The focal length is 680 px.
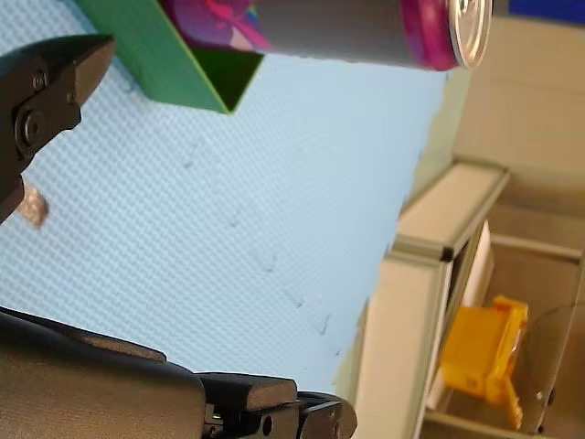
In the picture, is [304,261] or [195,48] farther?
[304,261]

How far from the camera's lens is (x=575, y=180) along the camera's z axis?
7.230 feet

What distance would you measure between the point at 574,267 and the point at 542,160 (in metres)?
0.449

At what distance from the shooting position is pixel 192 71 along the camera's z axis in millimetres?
295

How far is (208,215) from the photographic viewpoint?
0.401 m

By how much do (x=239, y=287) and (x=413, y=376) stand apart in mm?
1527

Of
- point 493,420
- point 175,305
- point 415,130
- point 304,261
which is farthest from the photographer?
point 493,420

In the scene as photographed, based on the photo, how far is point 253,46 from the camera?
0.883 feet

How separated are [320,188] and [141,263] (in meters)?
0.201

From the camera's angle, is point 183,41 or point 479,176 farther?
point 479,176

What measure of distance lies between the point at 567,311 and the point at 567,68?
957 mm

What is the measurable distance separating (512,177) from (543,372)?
2.629ft

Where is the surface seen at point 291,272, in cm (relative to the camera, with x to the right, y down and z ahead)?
(1.8, 6.3, 50.7)

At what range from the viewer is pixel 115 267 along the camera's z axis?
339 mm

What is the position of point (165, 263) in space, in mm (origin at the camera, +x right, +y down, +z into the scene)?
(-59, 42, 375)

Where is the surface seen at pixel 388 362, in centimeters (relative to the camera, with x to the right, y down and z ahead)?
(35.8, 51.3, 186.8)

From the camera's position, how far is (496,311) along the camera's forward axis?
1.896 metres

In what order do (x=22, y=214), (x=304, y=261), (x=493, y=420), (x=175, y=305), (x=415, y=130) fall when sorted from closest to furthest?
(x=22, y=214)
(x=175, y=305)
(x=304, y=261)
(x=415, y=130)
(x=493, y=420)

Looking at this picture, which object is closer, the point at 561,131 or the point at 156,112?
the point at 156,112

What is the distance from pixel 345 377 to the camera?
71.53 inches

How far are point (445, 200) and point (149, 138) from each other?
1834 millimetres

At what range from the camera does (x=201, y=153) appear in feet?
1.255

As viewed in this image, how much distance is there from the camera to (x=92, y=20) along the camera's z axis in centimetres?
28.7
